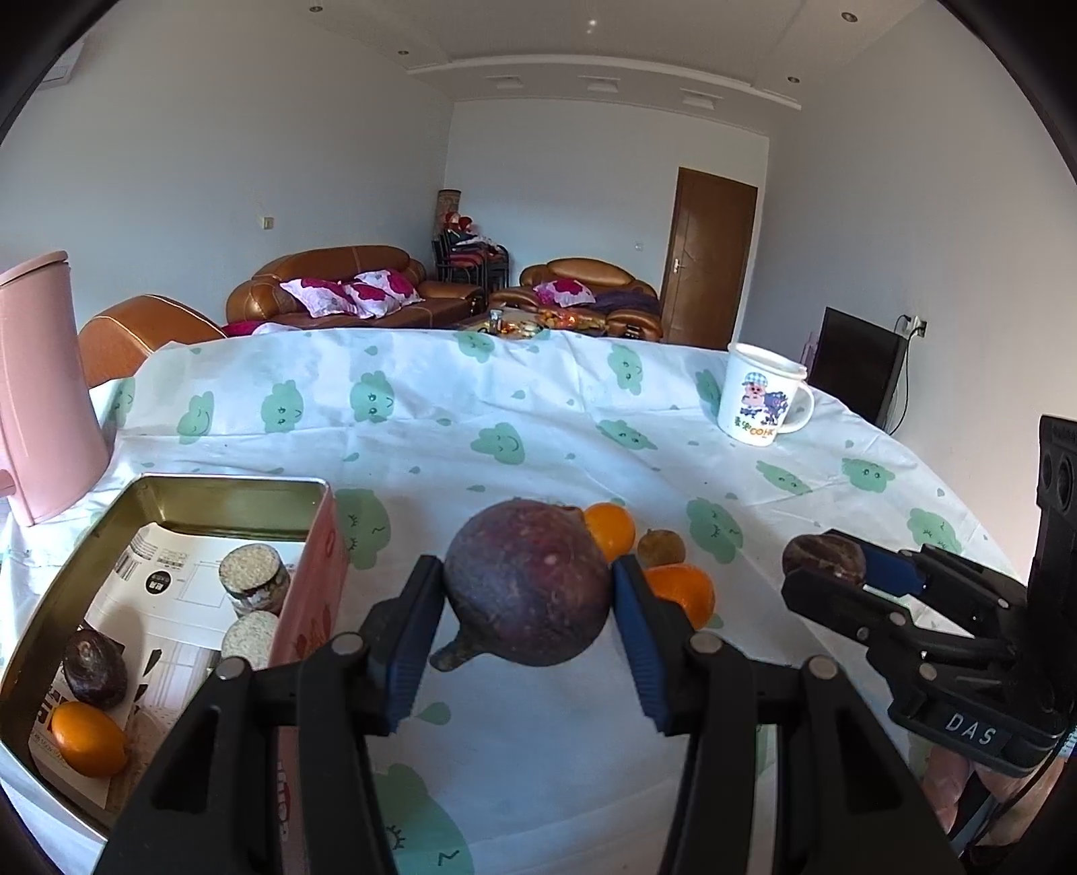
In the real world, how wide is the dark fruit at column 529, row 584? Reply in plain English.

The dark fruit at column 529, row 584: about 4.4 cm.

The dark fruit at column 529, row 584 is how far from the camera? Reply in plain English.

Estimated at 9.7 cm.

